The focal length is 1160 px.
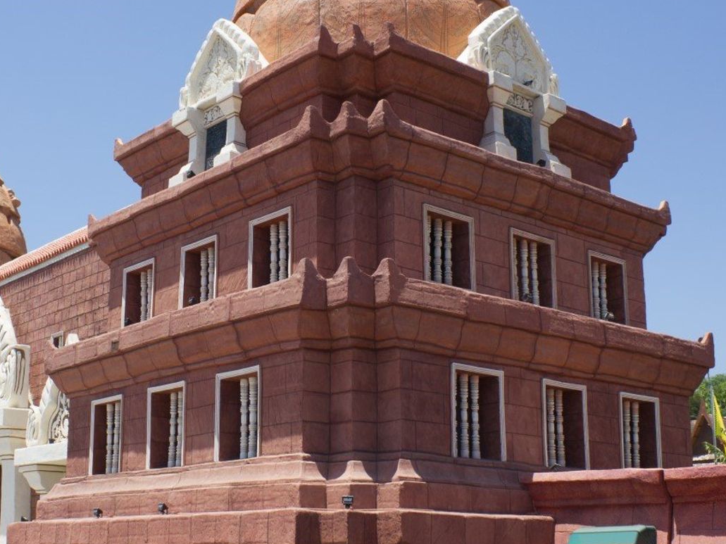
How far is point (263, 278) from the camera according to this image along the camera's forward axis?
1872 centimetres

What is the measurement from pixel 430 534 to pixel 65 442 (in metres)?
11.6

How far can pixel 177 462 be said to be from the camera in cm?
1904

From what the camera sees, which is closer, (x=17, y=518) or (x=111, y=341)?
(x=111, y=341)

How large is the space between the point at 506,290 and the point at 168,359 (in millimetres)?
5620

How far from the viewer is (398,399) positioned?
1653 centimetres

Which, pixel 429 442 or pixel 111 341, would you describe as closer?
pixel 429 442

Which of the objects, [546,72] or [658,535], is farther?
[546,72]

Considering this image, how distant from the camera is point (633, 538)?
51.9ft

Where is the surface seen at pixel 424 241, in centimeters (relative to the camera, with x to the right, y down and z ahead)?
(92, -46, 1784)

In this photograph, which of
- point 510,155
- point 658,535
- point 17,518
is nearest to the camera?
point 658,535

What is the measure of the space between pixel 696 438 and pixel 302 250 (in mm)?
30637

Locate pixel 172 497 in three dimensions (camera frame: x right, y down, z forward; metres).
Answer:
(-2.96, 3.49, 17.94)

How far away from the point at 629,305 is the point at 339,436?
7.18 metres

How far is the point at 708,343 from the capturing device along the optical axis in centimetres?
2160

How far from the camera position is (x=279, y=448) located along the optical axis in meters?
16.8

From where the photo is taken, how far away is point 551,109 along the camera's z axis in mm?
20767

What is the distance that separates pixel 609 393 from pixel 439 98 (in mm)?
5693

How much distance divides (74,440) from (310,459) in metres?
6.97

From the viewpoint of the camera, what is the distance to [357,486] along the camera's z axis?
1580 cm

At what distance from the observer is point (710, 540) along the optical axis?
51.0ft

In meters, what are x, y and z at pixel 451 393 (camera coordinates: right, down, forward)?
(1.29, 1.77, 17.30)

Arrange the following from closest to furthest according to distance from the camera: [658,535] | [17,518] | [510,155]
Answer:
1. [658,535]
2. [510,155]
3. [17,518]
